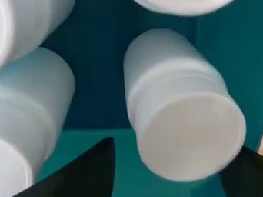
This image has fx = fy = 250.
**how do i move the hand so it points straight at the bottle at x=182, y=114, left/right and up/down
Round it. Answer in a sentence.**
To point right at the bottle at x=182, y=114, I need to shift 0 in to the right and 1 in up.

